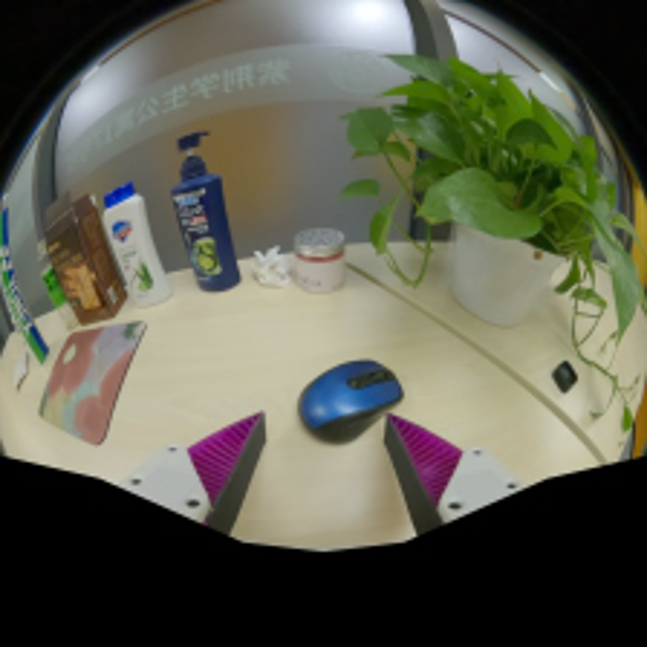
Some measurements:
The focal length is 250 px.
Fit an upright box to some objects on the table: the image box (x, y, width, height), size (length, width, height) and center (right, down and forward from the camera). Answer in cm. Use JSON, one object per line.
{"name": "blue computer mouse", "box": [298, 361, 106, 81], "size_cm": [8.4, 5.1, 3.4], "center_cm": [2.3, 6.6, 20.4]}

